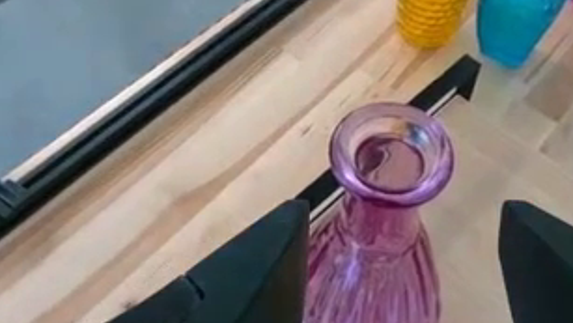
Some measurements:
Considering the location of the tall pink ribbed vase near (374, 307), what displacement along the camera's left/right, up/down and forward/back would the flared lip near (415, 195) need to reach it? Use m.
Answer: Left by 0.010 meters; down by 0.045 meters; forward by 0.046 meters
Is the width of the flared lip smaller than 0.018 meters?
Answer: No
